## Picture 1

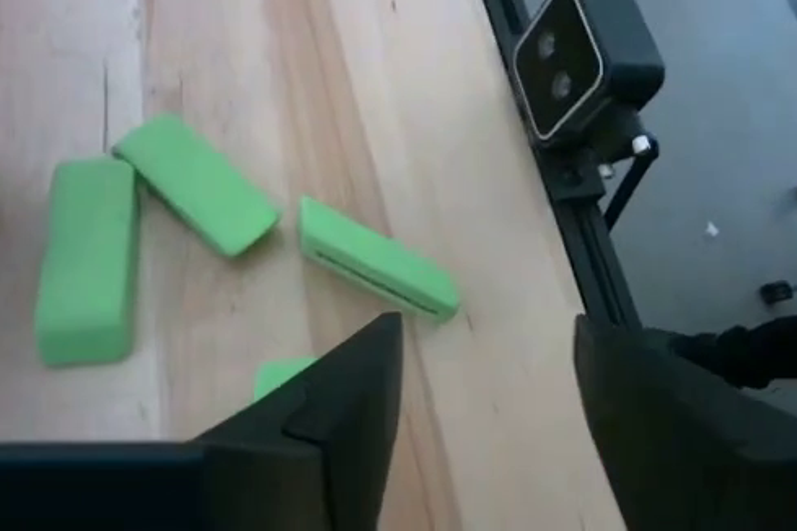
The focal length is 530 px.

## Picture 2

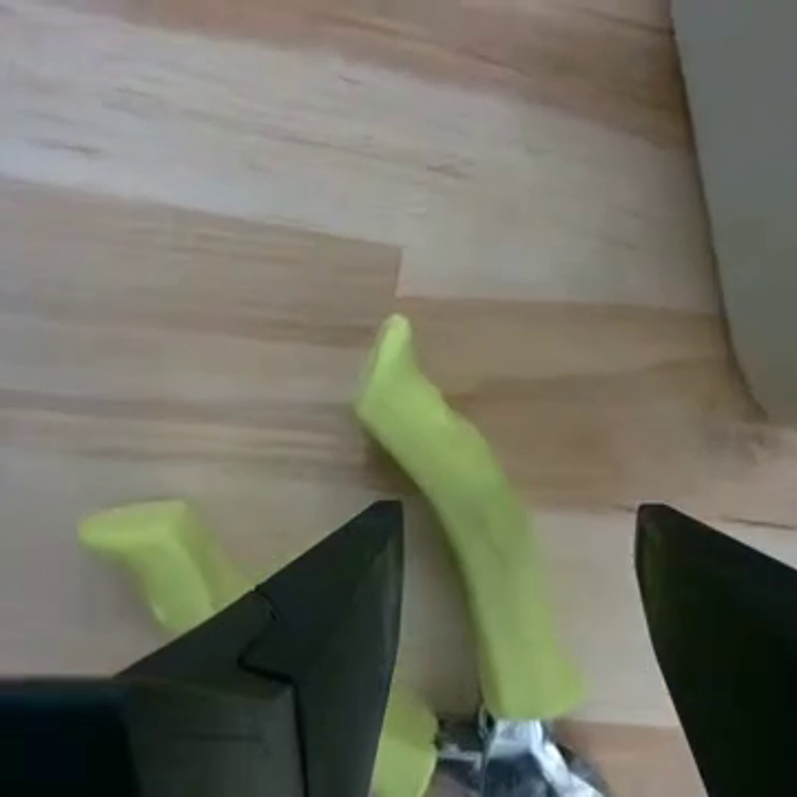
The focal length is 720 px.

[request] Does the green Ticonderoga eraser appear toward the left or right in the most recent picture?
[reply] Right.
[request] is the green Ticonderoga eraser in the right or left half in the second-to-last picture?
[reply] Left.
